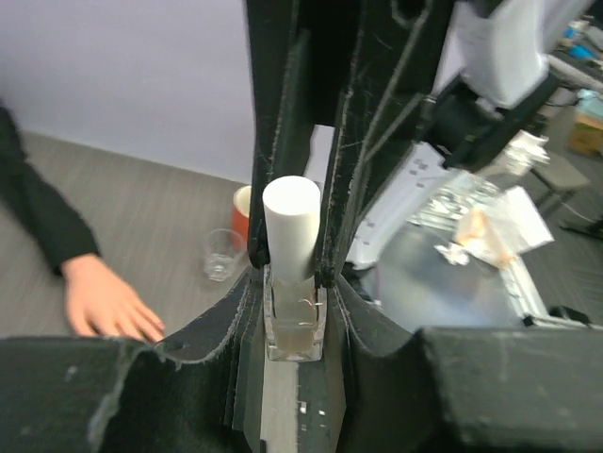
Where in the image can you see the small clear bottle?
(294, 330)

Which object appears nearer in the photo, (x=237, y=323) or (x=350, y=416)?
(x=350, y=416)

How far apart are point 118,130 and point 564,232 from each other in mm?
3007

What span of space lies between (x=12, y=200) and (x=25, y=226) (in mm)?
45

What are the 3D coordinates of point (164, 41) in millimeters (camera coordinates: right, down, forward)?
(-234, -316, 622)

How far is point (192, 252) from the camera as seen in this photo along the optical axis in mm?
644

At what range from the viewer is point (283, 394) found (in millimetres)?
536

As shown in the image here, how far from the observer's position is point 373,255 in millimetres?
522

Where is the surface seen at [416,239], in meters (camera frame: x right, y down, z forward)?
(0.265, 0.025, 0.856)

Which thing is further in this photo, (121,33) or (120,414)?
(121,33)

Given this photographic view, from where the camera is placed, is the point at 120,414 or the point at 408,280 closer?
the point at 120,414

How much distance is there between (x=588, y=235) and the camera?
274.6cm

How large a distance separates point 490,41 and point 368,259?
1.002 ft

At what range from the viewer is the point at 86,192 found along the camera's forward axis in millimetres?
651

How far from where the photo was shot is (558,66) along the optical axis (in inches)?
29.55

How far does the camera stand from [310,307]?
0.12 m

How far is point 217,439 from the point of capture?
0.230 ft

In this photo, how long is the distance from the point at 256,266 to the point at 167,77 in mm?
657
